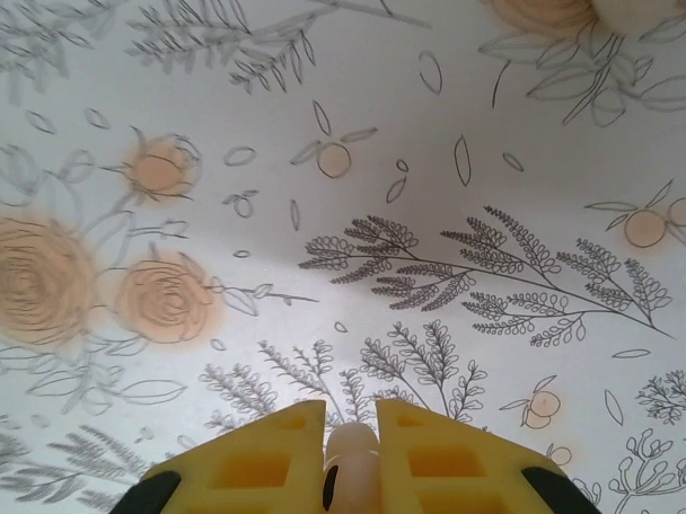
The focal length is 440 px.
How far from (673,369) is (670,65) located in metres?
0.09

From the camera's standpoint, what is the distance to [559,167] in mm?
119

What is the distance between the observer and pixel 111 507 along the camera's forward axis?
0.493 feet

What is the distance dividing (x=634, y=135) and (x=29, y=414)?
200mm

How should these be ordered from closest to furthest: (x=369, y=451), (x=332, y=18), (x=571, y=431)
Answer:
(x=369, y=451), (x=332, y=18), (x=571, y=431)

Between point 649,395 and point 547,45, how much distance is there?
109mm

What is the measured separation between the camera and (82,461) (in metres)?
0.15

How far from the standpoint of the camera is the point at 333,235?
125mm

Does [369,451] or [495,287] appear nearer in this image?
[369,451]

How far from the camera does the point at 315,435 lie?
0.07m

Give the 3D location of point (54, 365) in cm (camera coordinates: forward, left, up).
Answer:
(13.7, 9.0, -3.4)

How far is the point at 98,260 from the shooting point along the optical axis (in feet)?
0.42

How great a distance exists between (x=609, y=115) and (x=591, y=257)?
1.54 inches

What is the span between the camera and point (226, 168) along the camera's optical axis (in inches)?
4.77

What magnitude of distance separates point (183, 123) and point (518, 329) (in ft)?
0.37

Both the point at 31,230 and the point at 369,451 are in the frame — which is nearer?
the point at 369,451

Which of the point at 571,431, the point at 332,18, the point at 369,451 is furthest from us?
the point at 571,431

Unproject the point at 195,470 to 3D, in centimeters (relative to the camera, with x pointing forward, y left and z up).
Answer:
(6.4, 2.1, -3.1)

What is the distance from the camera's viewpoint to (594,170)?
11.9 centimetres

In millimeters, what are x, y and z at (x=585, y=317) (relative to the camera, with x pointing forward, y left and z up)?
(130, -72, -18)

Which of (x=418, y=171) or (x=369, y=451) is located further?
(x=418, y=171)

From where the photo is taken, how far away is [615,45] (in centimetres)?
11.2

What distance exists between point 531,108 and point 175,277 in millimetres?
110
